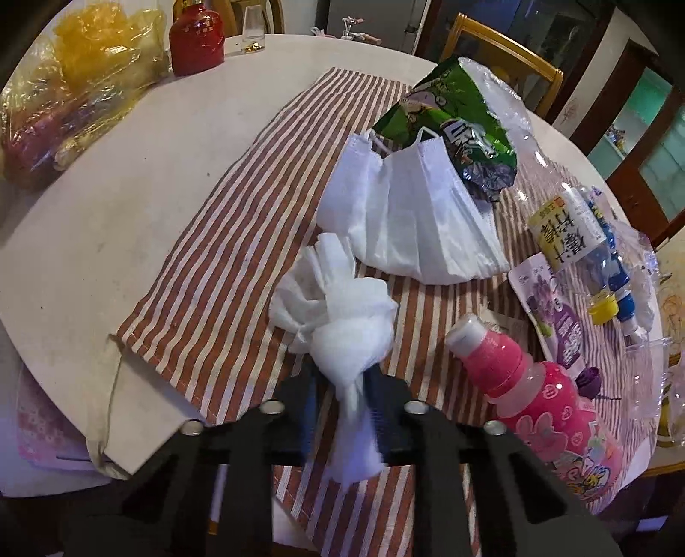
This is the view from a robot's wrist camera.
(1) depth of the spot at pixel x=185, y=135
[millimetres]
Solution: 193 mm
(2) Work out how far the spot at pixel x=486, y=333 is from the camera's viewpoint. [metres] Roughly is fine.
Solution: 0.11 m
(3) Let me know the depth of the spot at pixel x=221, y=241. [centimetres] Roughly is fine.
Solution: 15 cm
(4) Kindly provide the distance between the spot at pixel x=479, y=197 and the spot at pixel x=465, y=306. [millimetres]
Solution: 105 mm
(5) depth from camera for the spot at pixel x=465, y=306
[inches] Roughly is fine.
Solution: 6 in
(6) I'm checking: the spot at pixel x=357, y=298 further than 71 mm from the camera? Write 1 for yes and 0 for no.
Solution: 1
